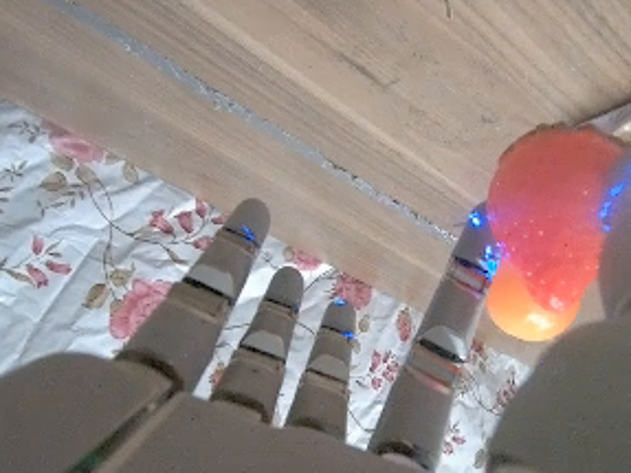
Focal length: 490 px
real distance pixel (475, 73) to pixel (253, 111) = 171 millimeters
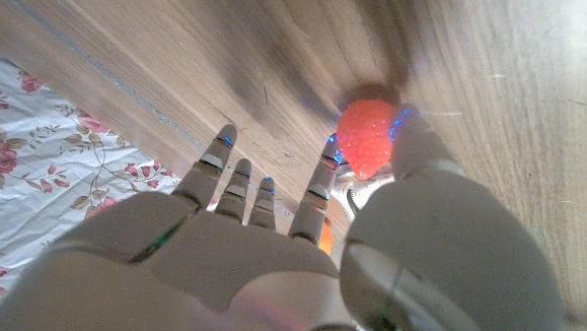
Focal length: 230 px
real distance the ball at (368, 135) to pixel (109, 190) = 545 millimeters
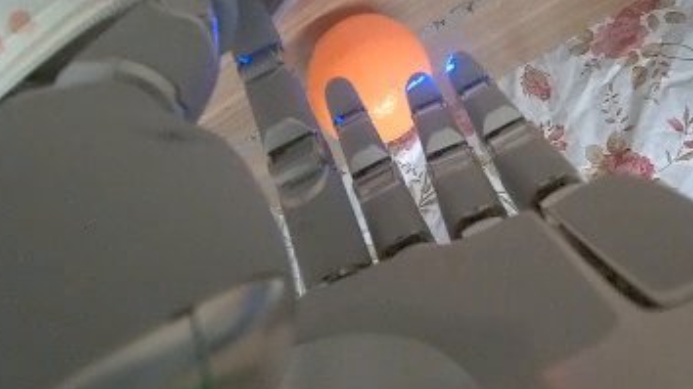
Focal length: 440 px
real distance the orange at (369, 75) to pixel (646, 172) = 388 millimeters
